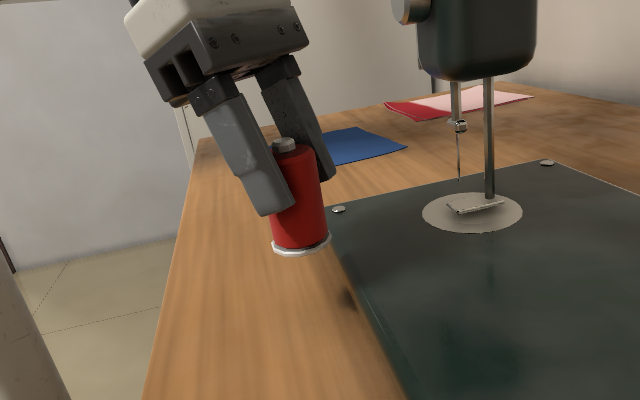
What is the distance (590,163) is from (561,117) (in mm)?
156

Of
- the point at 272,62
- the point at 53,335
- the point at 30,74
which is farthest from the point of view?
the point at 30,74

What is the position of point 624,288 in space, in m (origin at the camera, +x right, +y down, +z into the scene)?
(0.132, 0.038, 0.198)

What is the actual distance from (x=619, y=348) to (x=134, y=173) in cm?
215.8

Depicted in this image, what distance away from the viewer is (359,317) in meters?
0.24

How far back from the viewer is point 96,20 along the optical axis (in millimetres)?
1854

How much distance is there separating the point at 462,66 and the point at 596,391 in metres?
0.15

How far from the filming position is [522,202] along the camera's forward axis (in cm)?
28.9

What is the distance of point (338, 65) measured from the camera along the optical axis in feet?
3.30

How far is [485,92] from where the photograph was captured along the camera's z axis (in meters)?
0.26

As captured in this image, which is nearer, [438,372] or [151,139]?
[438,372]

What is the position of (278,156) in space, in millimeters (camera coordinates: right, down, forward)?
(-20, -21, 216)

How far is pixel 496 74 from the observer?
240mm

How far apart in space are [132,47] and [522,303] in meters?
2.04

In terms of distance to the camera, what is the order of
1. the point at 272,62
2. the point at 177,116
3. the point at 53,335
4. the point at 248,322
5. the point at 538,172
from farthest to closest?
the point at 53,335 → the point at 177,116 → the point at 538,172 → the point at 248,322 → the point at 272,62

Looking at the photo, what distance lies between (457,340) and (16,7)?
7.151 ft

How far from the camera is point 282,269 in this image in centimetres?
30.1

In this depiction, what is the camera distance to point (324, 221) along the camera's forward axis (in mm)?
232

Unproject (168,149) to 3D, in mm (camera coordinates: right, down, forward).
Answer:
(-690, -230, 2086)

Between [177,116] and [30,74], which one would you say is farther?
[30,74]

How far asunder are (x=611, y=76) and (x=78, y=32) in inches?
76.09

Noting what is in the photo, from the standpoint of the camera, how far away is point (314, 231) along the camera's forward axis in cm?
22.5

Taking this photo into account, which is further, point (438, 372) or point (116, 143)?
point (116, 143)
